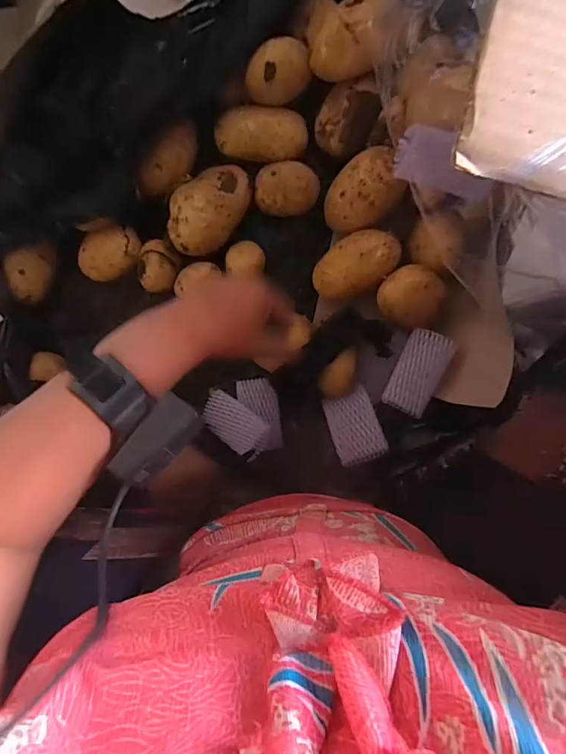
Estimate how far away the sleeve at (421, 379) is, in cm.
52.1
